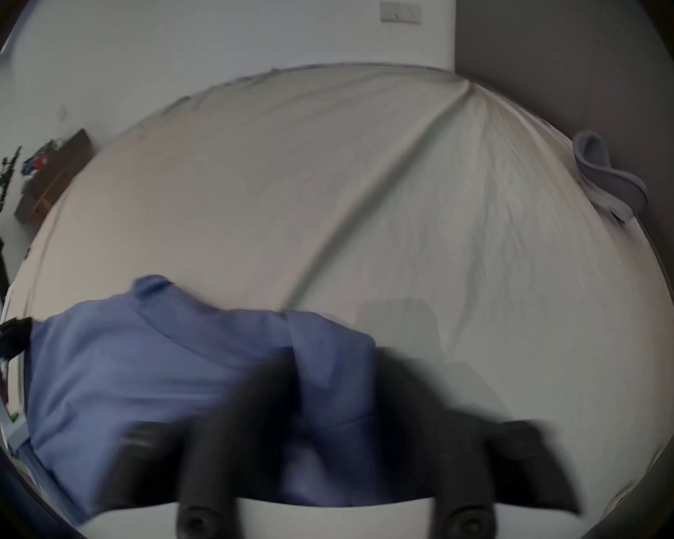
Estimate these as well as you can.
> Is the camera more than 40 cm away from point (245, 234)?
no
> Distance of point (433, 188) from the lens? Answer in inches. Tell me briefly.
Along the camera's viewing axis, point (433, 188) is 7.7 in out.
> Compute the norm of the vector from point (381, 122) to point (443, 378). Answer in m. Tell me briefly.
The distance separating point (381, 122) and point (443, 378) is roughly 0.333 m.
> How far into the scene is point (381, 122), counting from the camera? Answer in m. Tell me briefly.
The camera is separated from point (381, 122) by 0.286 m.
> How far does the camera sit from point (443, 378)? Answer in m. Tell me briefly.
From the lens, point (443, 378) is about 0.108 m away.
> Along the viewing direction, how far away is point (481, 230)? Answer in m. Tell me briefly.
The depth of point (481, 230) is 0.164 m.
